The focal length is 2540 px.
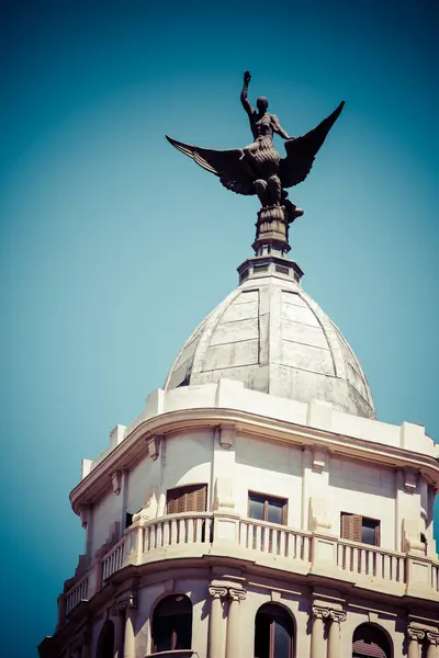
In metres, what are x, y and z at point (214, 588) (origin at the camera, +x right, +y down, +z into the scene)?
(-0.14, 7.55, 73.94)

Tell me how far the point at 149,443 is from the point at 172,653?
24.2 ft

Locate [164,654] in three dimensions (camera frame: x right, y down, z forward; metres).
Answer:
(-1.61, 9.45, 73.88)

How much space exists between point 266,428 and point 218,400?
1665 millimetres

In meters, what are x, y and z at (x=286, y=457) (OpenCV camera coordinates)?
(2.06, 3.94, 77.75)

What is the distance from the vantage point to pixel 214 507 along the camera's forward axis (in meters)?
75.6

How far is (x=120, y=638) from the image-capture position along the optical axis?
2965 inches

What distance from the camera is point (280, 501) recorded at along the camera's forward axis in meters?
77.2

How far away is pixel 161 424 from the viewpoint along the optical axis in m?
77.5

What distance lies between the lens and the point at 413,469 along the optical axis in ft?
259

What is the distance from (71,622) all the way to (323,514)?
9.06 m

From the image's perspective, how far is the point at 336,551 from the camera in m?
76.4

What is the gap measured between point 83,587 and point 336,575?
8815mm

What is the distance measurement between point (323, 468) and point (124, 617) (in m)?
7.79

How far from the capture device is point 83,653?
258 feet

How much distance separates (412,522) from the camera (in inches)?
3083

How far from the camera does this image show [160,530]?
249ft

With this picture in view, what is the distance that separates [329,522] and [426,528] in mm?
3731
